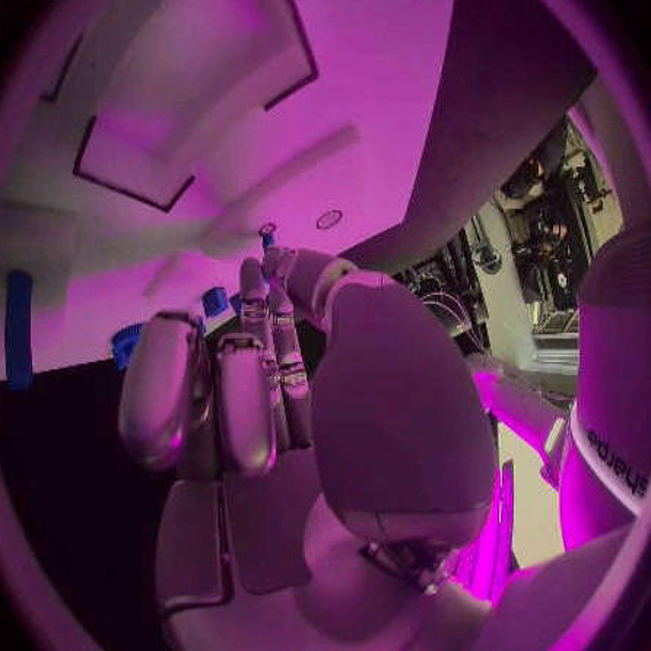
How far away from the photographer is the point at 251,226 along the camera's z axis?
0.386 ft

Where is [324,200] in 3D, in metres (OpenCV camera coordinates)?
(0.000, -0.069, 0.127)

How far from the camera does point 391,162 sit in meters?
0.117

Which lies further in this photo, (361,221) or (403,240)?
(403,240)

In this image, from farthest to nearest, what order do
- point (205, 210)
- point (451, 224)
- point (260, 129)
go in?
point (451, 224) → point (205, 210) → point (260, 129)

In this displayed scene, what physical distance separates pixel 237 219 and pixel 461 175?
0.229m

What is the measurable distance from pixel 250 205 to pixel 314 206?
0.046m

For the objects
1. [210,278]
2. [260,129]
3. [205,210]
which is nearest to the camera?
[260,129]

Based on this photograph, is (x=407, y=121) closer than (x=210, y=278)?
Yes

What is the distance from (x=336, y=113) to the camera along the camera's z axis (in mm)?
71

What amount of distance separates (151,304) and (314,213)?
0.153 m

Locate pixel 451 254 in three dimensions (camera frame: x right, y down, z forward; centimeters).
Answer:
(39.4, -17.9, 53.0)

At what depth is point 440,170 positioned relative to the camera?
5.84 inches

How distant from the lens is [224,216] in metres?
0.100

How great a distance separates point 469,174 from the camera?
0.542 ft

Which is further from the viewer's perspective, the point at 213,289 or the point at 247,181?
the point at 213,289

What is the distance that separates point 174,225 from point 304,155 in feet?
0.250

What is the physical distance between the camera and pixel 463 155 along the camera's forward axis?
0.132 m

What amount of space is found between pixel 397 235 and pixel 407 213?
61 millimetres

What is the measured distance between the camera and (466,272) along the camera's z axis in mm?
526

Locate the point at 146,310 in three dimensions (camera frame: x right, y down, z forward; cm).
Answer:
(-16.3, -1.2, 13.6)

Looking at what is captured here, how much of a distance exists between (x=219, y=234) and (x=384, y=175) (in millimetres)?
121

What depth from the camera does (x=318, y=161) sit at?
0.303 feet
